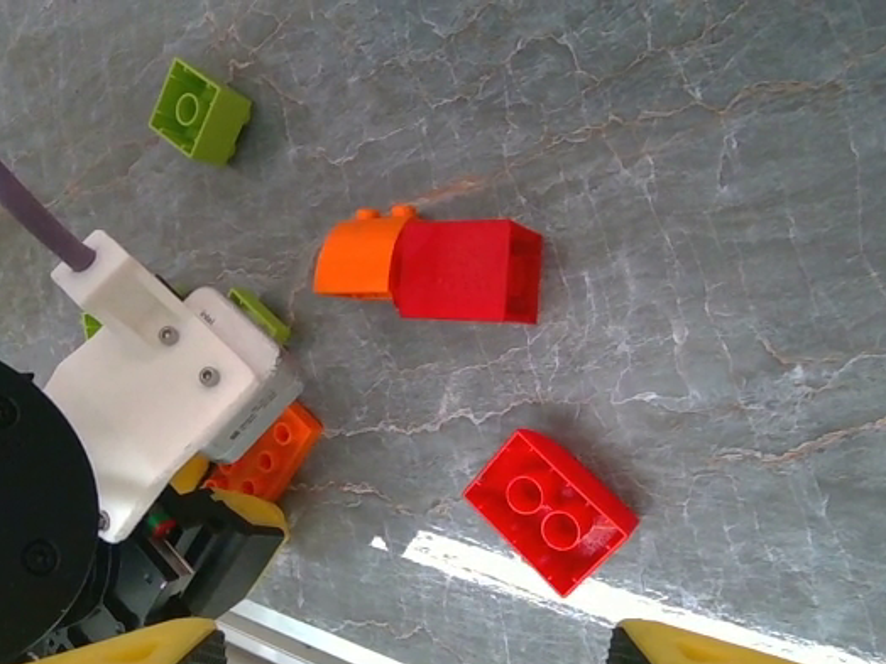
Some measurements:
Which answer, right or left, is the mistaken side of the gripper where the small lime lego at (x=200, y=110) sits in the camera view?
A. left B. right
B. right
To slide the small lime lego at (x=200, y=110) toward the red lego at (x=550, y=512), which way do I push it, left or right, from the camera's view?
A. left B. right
B. right
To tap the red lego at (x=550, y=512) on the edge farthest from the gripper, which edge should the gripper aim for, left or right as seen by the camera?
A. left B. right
B. right
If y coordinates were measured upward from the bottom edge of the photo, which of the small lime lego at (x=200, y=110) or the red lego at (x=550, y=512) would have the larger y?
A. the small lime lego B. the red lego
A. the small lime lego
